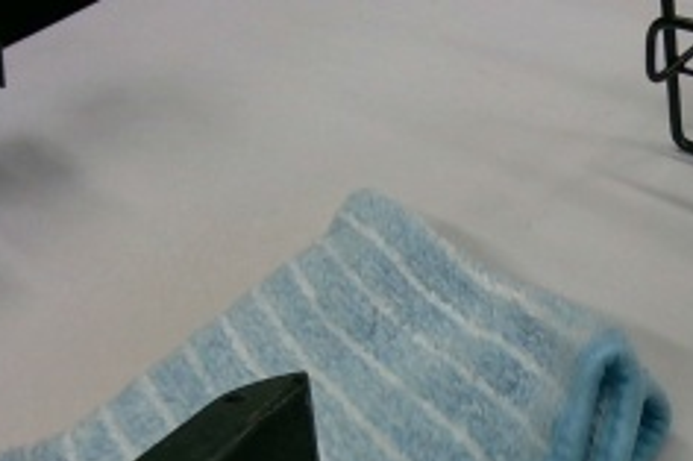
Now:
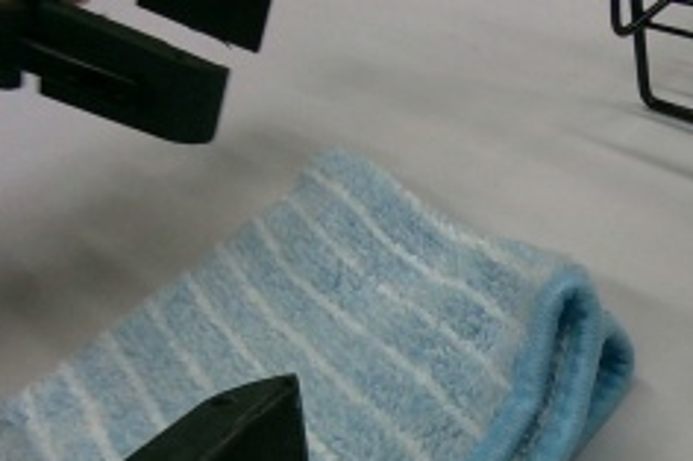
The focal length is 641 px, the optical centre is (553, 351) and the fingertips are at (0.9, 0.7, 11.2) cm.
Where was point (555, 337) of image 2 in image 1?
[595, 401]
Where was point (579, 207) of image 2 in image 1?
[612, 252]
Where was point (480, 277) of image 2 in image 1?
[516, 331]
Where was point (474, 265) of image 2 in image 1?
[510, 318]
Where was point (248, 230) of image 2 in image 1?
[283, 274]
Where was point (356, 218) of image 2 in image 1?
[391, 266]
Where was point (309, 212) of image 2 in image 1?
[344, 258]
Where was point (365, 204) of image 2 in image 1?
[400, 251]
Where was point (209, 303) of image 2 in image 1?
[246, 349]
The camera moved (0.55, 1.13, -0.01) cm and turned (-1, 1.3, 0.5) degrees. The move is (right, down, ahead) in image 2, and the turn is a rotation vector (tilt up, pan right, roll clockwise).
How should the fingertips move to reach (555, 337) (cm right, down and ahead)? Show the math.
In image 1: (595, 401)
Lens distortion: small
With the camera's turn undone = (595, 401) rotated by (1, -1.3, -0.5) degrees = (581, 389)
Parallax in y = 389 - 337 = 52 px
Pixels from centre = 389 - 351 = 38 px
Depth = (focal length · move down - pixels from centre · move ahead) / parallax = (641 · 1.13 - 38 · (-0.01)) / 52 = (724.33 - (-0.38)) / 52 = 724.71 / 52 = 13.9 cm
Right of the camera = (x - centre x) · depth / focal length = (555 - 553) · 13.9 / 641 = 0.0 cm
Down from the camera = (y - centre y) · depth / focal length = (337 - 351) · 13.9 / 641 = -0.3 cm
Offset = (right, down, depth) - fingertips = (0.0, -0.3, 13.9) - (0.9, 0.7, 11.2) = (-0.9, -1.0, 2.7) cm
If I closed now, would that point be between the fingertips? no
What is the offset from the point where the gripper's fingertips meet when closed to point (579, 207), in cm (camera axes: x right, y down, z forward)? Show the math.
In image 1: (612, 252)
Lens distortion: small
With the camera's turn undone = (612, 252) rotated by (1, -1.3, -0.5) degrees = (597, 240)
Parallax in y = 240 - 207 = 33 px
Pixels from centre = 240 - 351 = -111 px
Depth = (focal length · move down - pixels from centre · move ahead) / parallax = (641 · 1.13 - (-111) · (-0.01)) / 33 = (724.33 - 1.11) / 33 = 723.22 / 33 = 21.9 cm
Right of the camera = (x - centre x) · depth / focal length = (579 - 553) · 21.9 / 641 = 0.9 cm
Down from the camera = (y - centre y) · depth / focal length = (207 - 351) · 21.9 / 641 = -4.9 cm
Offset = (right, down, depth) - fingertips = (0.9, -4.9, 21.9) - (0.9, 0.7, 11.2) = (0.0, -5.6, 10.7) cm
If I closed now, would that point be between the fingertips? no
